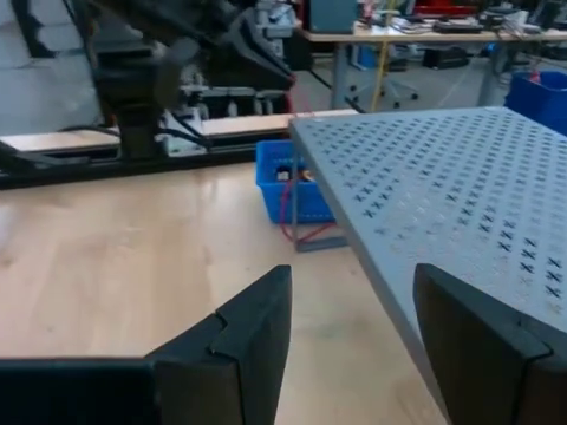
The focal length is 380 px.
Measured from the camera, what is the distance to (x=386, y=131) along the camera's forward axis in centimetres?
29.9

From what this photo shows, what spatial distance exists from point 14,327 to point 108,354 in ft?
0.28

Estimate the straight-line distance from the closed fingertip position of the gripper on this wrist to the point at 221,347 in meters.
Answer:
0.06

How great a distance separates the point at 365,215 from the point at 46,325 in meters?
0.28

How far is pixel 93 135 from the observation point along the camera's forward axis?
617 mm

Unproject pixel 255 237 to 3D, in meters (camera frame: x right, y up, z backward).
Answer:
(-0.029, -0.027, -0.413)

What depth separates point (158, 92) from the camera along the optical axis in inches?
12.70

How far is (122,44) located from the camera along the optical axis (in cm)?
45.2

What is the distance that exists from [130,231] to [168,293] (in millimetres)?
111

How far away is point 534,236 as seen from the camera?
18.5 centimetres

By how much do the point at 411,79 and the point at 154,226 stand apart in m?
4.03

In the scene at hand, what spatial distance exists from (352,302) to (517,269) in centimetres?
18.1

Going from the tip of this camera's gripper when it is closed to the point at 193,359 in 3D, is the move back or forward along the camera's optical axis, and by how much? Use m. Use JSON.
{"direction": "back", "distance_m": 0.049}

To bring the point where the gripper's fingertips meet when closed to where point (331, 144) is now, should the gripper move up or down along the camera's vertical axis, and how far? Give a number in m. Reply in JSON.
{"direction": "up", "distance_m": 0.069}

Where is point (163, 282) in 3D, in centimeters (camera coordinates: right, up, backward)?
(-10.9, -6.4, -35.9)

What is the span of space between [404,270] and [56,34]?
2.58 meters

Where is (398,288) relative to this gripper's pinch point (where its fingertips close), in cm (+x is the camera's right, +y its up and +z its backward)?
(2.9, -1.3, -5.0)

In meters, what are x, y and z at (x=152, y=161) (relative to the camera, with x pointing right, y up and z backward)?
(-0.174, 0.069, -0.531)

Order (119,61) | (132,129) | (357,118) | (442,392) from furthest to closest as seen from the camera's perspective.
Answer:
(132,129)
(119,61)
(357,118)
(442,392)

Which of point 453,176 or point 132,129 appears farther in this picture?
point 132,129

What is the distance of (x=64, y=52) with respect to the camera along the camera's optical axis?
2275mm

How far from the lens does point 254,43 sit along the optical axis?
1.222 feet

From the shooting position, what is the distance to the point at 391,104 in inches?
129.78

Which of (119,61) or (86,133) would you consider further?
(86,133)

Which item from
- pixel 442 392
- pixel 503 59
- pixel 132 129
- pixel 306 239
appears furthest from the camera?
pixel 503 59

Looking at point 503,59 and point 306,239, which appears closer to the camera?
point 306,239

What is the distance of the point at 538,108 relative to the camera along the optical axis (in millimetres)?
2678
